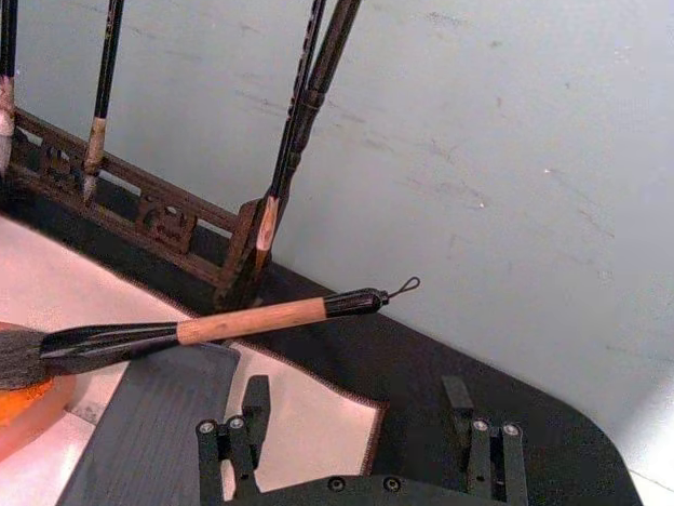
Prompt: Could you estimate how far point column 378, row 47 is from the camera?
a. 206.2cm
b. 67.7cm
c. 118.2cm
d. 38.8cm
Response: d. 38.8cm

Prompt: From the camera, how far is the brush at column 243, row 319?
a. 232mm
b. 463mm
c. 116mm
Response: a. 232mm

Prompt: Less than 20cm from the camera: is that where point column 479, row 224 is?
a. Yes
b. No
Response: b. No

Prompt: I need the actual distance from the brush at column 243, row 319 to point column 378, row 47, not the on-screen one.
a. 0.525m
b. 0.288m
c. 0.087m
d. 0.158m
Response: b. 0.288m

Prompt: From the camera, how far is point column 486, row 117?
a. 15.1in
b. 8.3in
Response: a. 15.1in

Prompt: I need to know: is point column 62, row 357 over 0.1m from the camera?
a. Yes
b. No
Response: a. Yes

